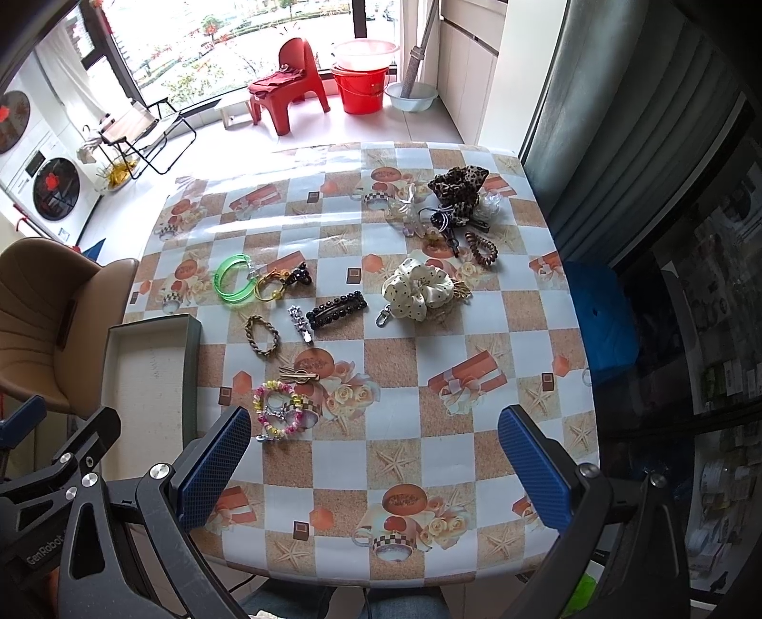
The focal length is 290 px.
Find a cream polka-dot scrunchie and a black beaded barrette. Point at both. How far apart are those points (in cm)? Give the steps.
Cream polka-dot scrunchie: pixel (416, 286), depth ≈ 37.1 cm
Black beaded barrette: pixel (342, 306), depth ≈ 39.2 cm
Offset in the image plane ≈ 10.0 cm
Depth offset = 39.2 - 37.1 = 2.1 cm
Distance = √(offset in the image plane² + depth offset²) = √(10.0² + 2.1²) = 10.2 cm
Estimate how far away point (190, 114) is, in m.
1.466
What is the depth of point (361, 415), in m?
0.343
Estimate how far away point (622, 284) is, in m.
0.541
